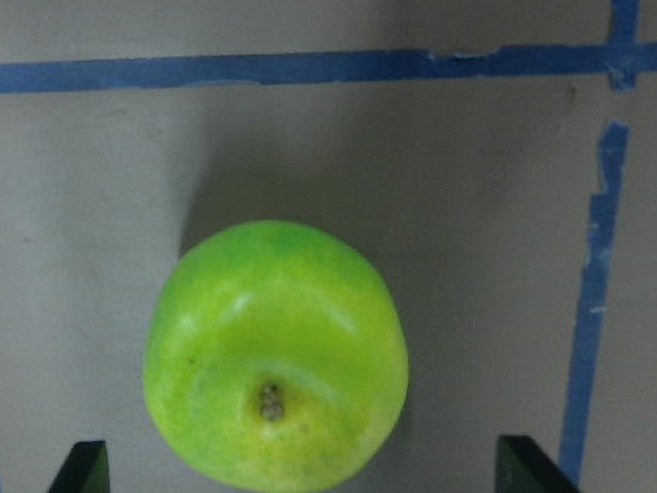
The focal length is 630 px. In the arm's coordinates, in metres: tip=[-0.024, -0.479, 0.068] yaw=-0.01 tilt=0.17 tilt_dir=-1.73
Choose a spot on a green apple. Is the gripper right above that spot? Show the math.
Green apple: at (274, 358)
Where the gripper would land: (294, 411)
Gap right in the image ≈ -0.005 m
Gap up in the image ≈ 0.016 m
Image right, in the arm's axes = (cos(yaw), sin(yaw)) = (cos(-0.01), sin(-0.01)) = (1.000, -0.010)
Image up, in the arm's axes = (-sin(yaw), cos(yaw)) = (0.010, 1.000)
Move = gap right × image right + gap up × image up = -0.005 × (1.000, -0.010) + 0.016 × (0.010, 1.000) = (-0.005, 0.016) m
Target = tip + move = (-0.024, -0.479) + (-0.005, 0.016) = (-0.029, -0.463) m
Distance to move = √((-0.005)² + 0.016²) = 0.017 m
Lined up (within 0.02 m)? 0.017 < 0.02, so yes
